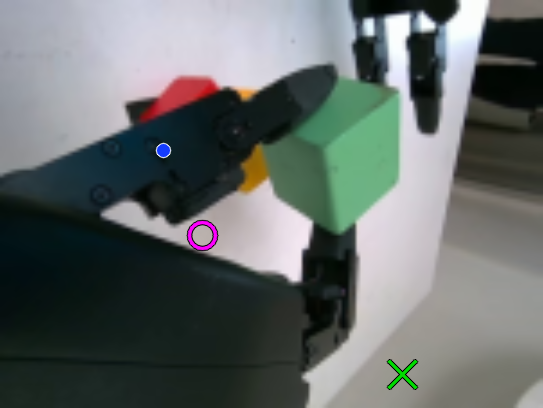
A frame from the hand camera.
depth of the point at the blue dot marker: 7.8 cm
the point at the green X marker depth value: 74.4 cm
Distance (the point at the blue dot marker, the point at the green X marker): 83.1 cm
